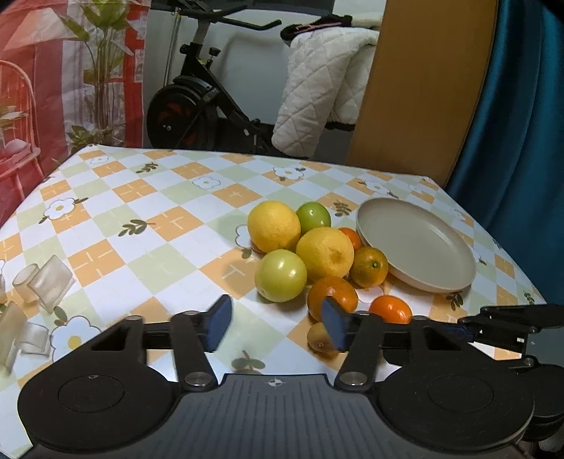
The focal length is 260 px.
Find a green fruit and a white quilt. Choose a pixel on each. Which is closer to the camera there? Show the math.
Green fruit: at (281, 276), depth: about 21.8 cm
White quilt: at (330, 63), depth: about 67.5 cm
Comparison: 21.8 < 67.5
Closer: green fruit
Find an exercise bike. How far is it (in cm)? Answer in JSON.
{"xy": [183, 117], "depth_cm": 112.5}
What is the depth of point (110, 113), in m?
0.78
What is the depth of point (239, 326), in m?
0.21
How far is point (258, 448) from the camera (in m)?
0.04
